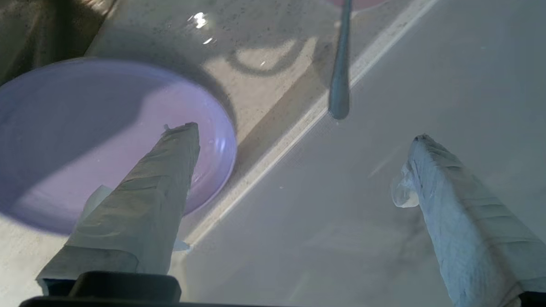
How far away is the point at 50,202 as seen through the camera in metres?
0.266

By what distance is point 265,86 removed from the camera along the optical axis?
0.288 meters

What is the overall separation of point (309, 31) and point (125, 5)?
148mm

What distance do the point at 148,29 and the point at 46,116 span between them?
107 mm

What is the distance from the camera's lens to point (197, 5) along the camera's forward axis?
0.725 feet

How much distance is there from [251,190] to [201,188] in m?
0.062

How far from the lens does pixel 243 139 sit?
12.19 inches

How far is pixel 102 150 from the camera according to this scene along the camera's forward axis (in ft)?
0.902

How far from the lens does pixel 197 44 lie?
24.1 centimetres

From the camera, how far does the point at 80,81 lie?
229 mm

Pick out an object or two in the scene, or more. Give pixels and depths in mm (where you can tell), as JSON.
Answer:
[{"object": "lilac plate", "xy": [72, 141], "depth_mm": 258}, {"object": "thin blue-grey handle", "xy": [340, 73]}]

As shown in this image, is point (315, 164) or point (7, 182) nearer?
point (7, 182)

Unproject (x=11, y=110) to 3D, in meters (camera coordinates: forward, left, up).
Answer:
(0.214, 0.187, 0.031)

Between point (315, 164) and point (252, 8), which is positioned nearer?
point (252, 8)

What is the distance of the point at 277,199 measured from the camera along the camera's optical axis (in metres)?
0.332

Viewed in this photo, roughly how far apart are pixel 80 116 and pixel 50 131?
0.026m

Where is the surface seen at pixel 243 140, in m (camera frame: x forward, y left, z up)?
(0.310, 0.031, 0.014)
